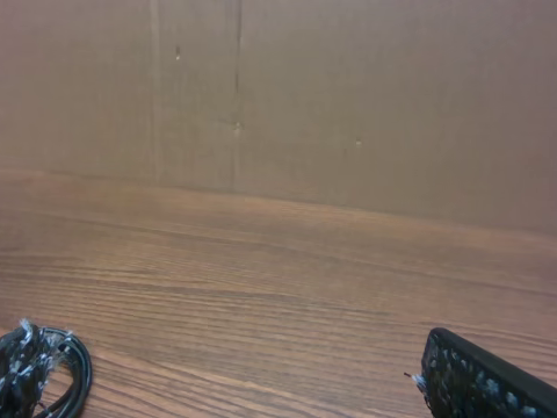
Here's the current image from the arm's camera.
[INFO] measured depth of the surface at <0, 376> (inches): 2.8
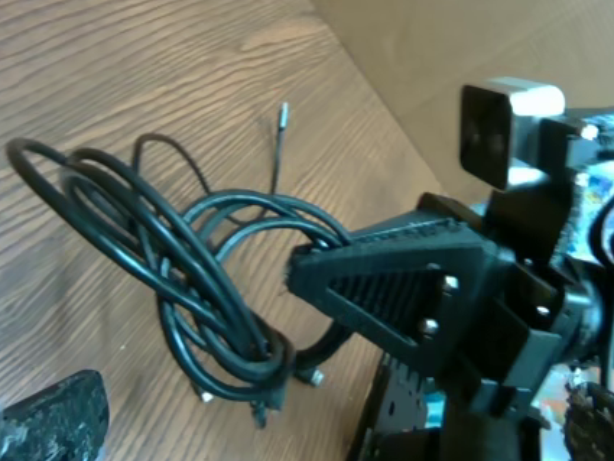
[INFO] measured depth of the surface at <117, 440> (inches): 12.3
